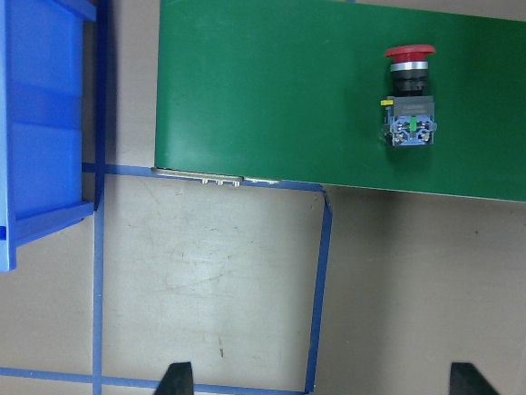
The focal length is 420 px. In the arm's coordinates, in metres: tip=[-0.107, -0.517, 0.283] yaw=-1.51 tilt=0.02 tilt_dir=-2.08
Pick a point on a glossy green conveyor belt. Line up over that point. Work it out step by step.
Glossy green conveyor belt: at (273, 85)
Going straight down, the gripper lands at: (302, 239)
Error right in the image: about -0.024 m
Error up in the image: about 0.147 m
Image right, in the arm's axes = (cos(yaw), sin(yaw)) = (cos(-1.51), sin(-1.51)) = (0.061, -0.998)
Image up, in the arm's axes = (-sin(yaw), cos(yaw)) = (0.998, 0.061)
Move = error right * image right + error up * image up = -0.024 * (0.061, -0.998) + 0.147 * (0.998, 0.061) = (0.145, 0.033) m
New position = tip + move = (-0.107, -0.517) + (0.145, 0.033) = (0.038, -0.484) m
Distance to move = sqrt(0.145^2 + 0.033^2) = 0.149 m
Lined up to begin with (within 0.02 m)? 0.149 >= 0.02, so no
